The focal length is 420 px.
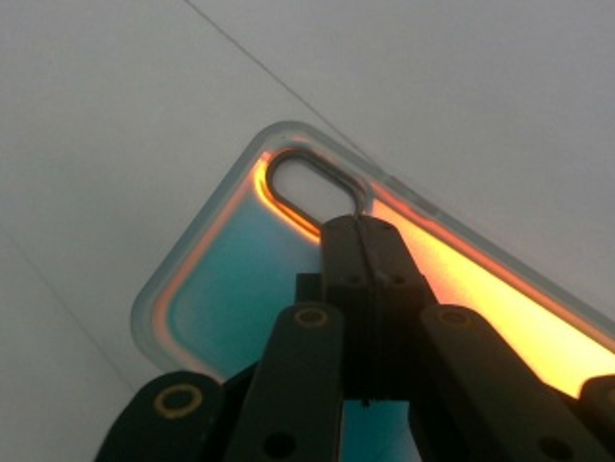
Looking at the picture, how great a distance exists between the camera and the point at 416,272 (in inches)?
3.10

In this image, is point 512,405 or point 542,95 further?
point 542,95

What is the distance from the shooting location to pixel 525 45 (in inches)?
4.74

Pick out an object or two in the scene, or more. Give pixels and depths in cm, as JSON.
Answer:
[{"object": "phone case", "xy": [243, 276], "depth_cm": 11.8}]

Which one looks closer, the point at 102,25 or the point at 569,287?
the point at 569,287

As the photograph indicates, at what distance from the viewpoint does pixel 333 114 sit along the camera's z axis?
12.4cm

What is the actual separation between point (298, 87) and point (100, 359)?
0.097 meters

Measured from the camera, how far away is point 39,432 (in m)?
0.117

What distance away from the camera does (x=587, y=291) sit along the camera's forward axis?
0.106 metres

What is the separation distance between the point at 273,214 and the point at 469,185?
2.18 inches

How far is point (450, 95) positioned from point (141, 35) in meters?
0.101

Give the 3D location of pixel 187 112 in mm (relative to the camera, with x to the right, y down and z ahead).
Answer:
(-37, -37, 130)

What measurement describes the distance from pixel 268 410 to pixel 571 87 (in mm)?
121

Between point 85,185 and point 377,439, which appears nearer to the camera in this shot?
point 377,439

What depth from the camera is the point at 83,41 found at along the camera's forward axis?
0.459 feet

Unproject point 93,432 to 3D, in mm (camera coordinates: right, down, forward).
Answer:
(-59, 55, 115)

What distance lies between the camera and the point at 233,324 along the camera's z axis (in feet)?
0.379

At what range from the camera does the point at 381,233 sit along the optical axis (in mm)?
91
